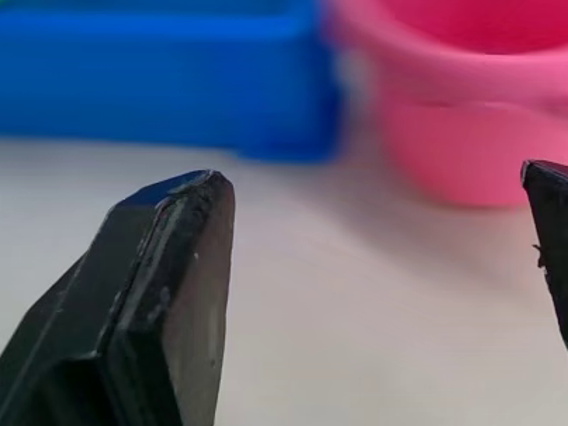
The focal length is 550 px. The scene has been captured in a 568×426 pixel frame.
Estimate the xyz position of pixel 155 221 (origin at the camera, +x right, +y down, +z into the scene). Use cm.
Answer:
(-1.6, 0.1, 7.3)

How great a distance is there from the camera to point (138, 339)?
6.2 centimetres

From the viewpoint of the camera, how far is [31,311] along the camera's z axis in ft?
0.214

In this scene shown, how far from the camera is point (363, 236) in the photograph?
220mm

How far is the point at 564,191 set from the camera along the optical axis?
0.079 meters

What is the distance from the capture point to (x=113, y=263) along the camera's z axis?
67 mm

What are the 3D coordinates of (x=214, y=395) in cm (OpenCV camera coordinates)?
(-1.0, 2.6, 8.2)

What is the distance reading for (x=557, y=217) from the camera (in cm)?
8.3

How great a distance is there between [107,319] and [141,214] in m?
0.017

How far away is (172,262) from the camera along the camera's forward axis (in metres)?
0.069

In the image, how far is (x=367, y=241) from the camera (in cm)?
21.9

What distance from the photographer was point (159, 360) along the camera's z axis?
0.063m

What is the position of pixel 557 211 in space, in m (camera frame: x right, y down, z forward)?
(0.043, 0.000, 0.083)
